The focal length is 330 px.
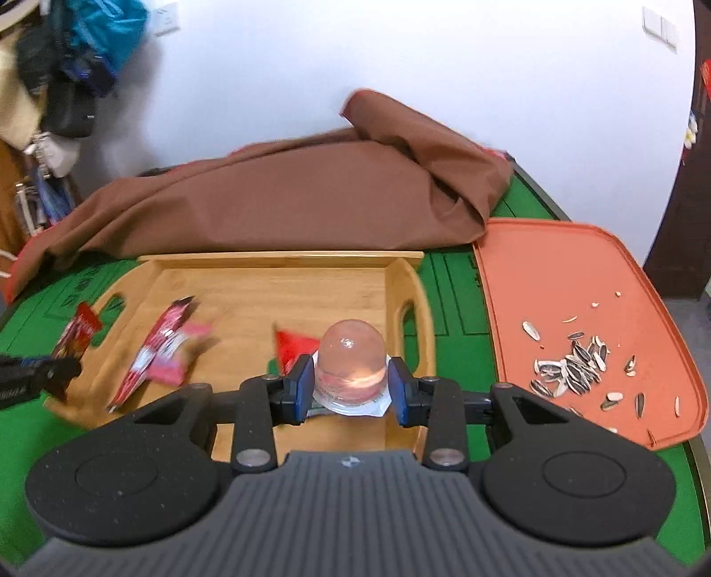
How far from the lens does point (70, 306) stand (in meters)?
0.37

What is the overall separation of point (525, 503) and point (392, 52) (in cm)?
88.7

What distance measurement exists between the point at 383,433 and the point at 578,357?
0.20 meters

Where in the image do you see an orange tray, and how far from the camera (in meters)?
(577, 288), 0.332 meters

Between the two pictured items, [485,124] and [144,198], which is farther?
[485,124]

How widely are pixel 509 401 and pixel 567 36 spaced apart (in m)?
1.00

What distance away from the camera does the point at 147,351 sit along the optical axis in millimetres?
271

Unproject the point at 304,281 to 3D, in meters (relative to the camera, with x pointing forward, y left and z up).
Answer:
(0.364, 0.051, 0.001)

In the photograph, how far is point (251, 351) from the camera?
0.955 ft

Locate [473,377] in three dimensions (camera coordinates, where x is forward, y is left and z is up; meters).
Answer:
(0.269, -0.107, -0.083)

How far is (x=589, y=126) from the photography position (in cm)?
70.6

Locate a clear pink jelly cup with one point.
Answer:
(353, 359)

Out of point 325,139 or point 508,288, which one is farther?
point 325,139

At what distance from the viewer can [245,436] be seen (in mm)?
63

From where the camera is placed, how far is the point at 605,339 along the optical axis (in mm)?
270

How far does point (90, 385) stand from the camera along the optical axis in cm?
25.4

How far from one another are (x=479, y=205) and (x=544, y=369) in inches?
9.18

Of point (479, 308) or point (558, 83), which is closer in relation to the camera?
point (479, 308)

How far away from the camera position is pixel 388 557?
0.03m
